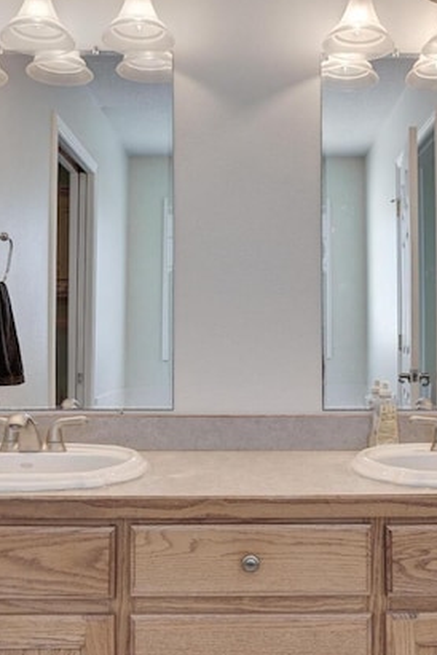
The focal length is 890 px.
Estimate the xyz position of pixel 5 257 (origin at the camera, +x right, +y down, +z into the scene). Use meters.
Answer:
(-0.53, -0.18, 2.26)

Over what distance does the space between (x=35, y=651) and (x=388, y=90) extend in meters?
1.54

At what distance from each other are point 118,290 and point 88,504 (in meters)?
0.71

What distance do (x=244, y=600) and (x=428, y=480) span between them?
0.41m

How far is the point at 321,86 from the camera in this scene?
2240 millimetres

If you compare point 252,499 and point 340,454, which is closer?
point 252,499

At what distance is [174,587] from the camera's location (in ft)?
5.40

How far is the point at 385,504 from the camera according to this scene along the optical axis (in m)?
1.64

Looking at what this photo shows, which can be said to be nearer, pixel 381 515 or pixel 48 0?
pixel 381 515

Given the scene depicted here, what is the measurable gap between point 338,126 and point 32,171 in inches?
30.6

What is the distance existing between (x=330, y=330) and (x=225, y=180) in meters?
0.46

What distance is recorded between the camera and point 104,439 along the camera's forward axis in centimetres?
221

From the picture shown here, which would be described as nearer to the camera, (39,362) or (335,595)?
(335,595)

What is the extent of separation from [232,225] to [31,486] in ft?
2.90

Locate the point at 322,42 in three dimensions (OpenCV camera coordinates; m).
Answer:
(0.26, -0.70, 2.19)

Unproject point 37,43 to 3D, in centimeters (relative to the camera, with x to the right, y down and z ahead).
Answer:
(-43, -68, 215)

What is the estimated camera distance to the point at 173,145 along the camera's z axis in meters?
2.26

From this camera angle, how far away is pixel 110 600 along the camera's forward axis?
5.41 ft

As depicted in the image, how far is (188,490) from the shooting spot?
1.69 m

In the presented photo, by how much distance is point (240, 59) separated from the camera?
2252 mm

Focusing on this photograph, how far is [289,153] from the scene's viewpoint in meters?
2.25
